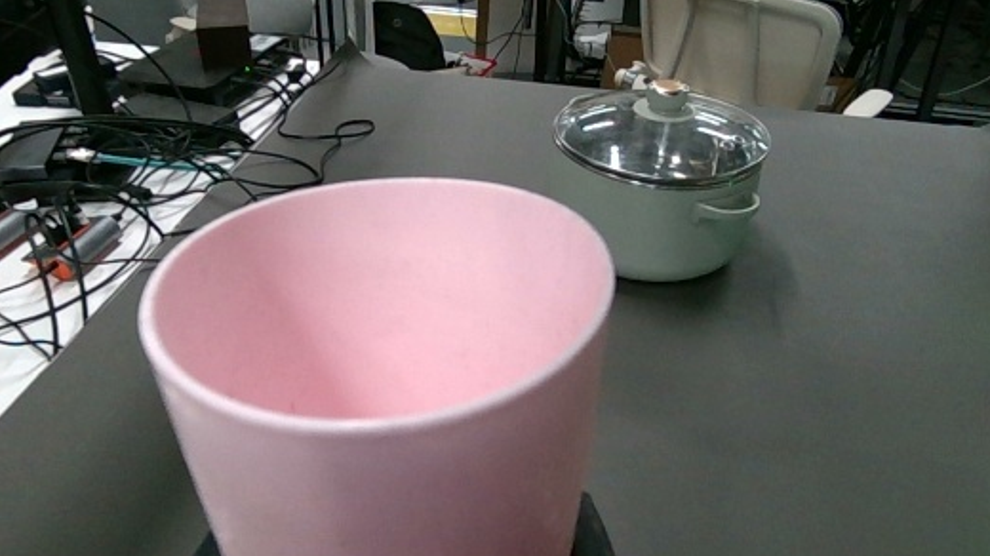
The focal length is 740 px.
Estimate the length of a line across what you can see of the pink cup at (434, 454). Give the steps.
True size ≈ 5.5 cm
Endpoints: (185, 454), (587, 454)
Size in the image = 587 − 185 = 402 px
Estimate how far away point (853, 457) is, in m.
0.646
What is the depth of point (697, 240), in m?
0.786
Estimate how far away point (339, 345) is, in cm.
14.8
